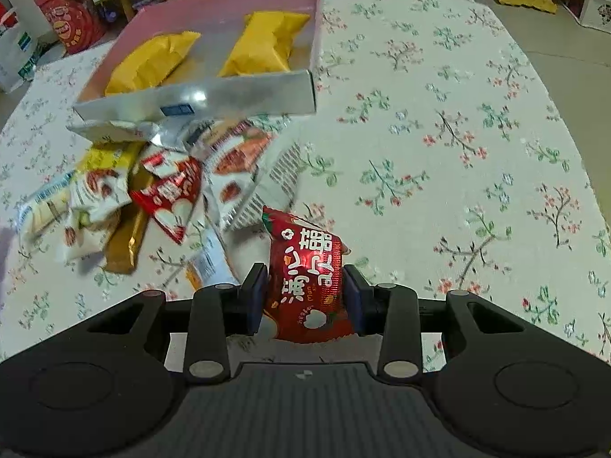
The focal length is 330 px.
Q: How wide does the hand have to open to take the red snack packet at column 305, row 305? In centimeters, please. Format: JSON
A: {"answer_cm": 2.9}
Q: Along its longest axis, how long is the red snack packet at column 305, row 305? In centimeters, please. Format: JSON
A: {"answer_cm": 5.3}
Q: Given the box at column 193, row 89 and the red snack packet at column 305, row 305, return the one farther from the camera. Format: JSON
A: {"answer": "box"}
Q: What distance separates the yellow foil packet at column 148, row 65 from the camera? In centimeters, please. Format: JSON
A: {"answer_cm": 29.7}
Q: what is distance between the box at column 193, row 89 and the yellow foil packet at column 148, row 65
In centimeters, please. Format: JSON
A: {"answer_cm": 9.2}
